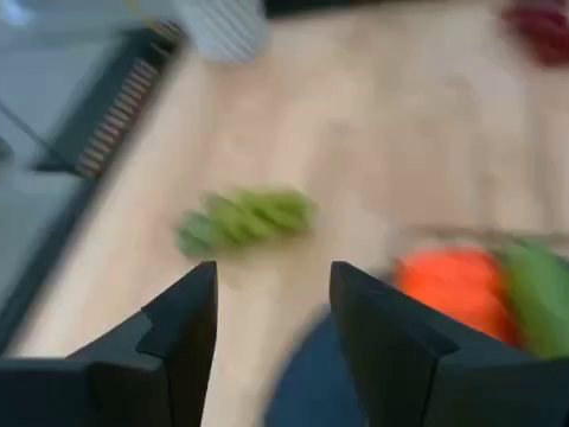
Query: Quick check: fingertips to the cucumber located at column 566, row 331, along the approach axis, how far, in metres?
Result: Around 0.055 metres
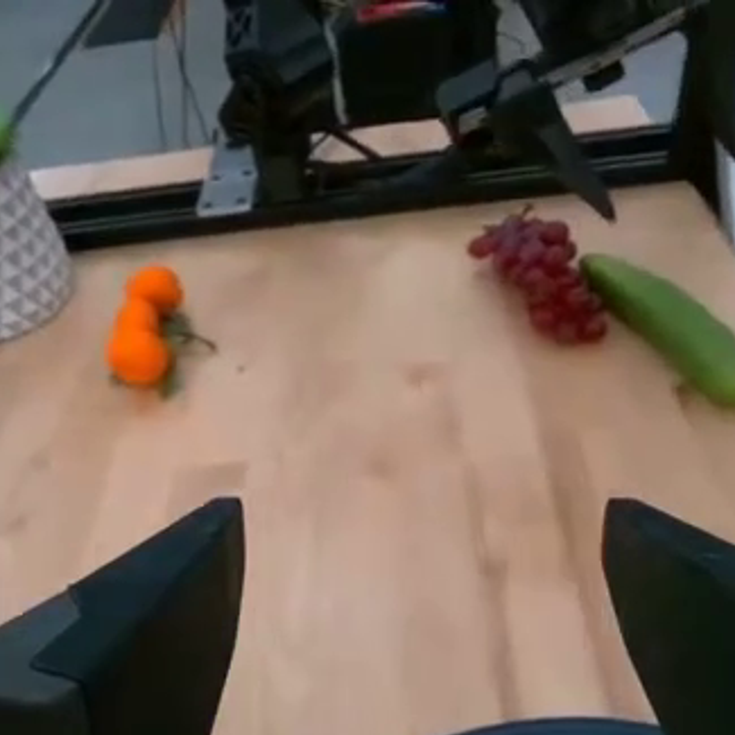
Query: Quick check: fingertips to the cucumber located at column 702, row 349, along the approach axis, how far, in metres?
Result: Around 0.351 metres
